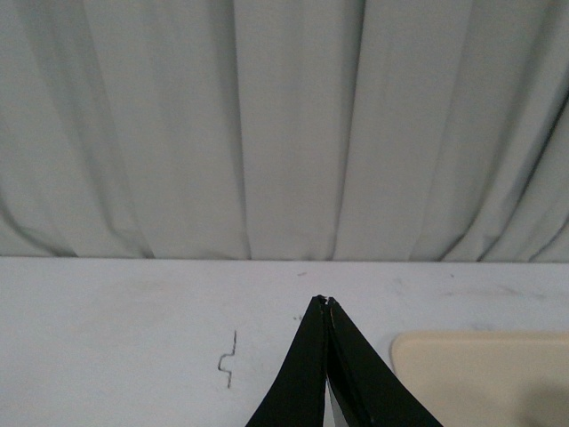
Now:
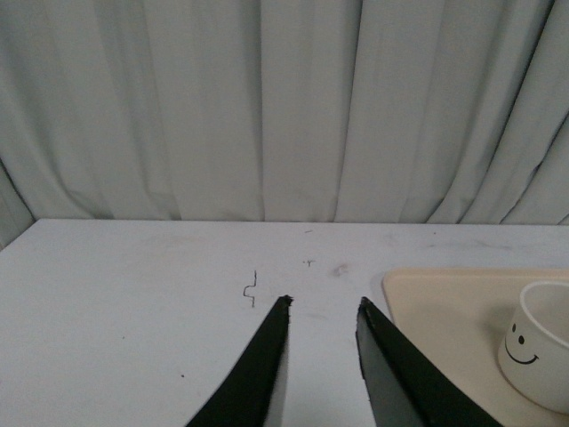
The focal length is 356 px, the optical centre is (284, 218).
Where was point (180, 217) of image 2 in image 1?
[152, 255]
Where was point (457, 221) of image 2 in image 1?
[478, 259]
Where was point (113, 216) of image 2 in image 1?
[75, 253]
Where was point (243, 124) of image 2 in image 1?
[218, 153]
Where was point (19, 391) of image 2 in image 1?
out of view
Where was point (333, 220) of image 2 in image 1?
[332, 258]
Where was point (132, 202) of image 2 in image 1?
[93, 239]
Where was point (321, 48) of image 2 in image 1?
[313, 60]
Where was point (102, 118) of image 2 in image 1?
[46, 147]
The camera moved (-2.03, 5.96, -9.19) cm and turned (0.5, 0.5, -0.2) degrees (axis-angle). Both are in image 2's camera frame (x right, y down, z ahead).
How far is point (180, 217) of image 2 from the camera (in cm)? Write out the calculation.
Match in image 1: (152, 255)
Lens distortion: small
With the camera's turn undone = (152, 255) rotated by (-0.5, -0.5, 0.2) degrees = (148, 258)
Parallax in y = 258 - 217 = 41 px
Pixels from centre = 258 - 218 = 40 px
Depth = (focal length × move down - pixels from centre × move ahead) / parallax = (356 × 5.96 - 40 × (-9.19)) / 41 = (2121.76 - (-367.6)) / 41 = 2489.36 / 41 = 60.7 cm
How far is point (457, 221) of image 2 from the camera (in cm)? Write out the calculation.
Match in image 1: (478, 259)
Lens distortion: small
With the camera's turn undone = (478, 259) rotated by (-0.5, -0.5, 0.2) degrees = (474, 263)
Parallax in y = 263 - 221 = 42 px
Pixels from centre = 263 - 218 = 45 px
Depth = (focal length × move down - pixels from centre × move ahead) / parallax = (356 × 5.96 - 45 × (-9.19)) / 42 = (2121.76 - (-413.55)) / 42 = 2535.31 / 42 = 60.4 cm
